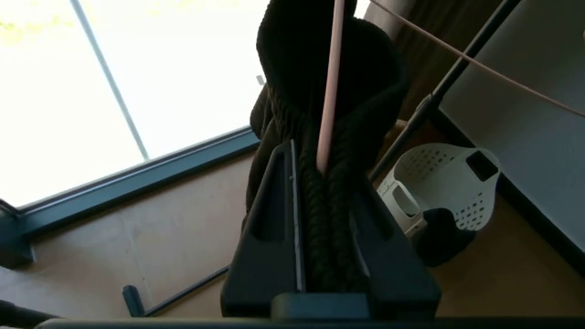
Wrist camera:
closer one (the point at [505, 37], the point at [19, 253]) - the point at [19, 253]
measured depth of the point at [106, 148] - 114 cm
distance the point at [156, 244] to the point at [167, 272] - 12 cm
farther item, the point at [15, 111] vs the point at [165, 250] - the point at [165, 250]
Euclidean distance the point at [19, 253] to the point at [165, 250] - 45 cm
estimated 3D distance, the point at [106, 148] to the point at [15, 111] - 30 cm
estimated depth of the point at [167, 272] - 107 cm
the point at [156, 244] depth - 112 cm
